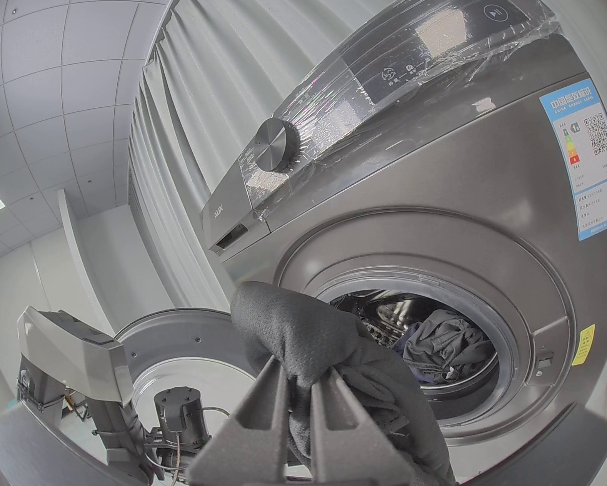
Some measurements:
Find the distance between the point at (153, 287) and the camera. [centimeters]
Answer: I'd say 316.2 centimeters.
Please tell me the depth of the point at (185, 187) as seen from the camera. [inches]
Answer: That's 48.0 inches.
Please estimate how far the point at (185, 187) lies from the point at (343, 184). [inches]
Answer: The distance is about 54.0 inches.
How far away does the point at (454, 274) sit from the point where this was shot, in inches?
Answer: It's about 6.5 inches away.
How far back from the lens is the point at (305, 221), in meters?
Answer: Roughly 0.234 meters from the viewpoint.
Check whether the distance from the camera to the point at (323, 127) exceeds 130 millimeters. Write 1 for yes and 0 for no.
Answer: 1
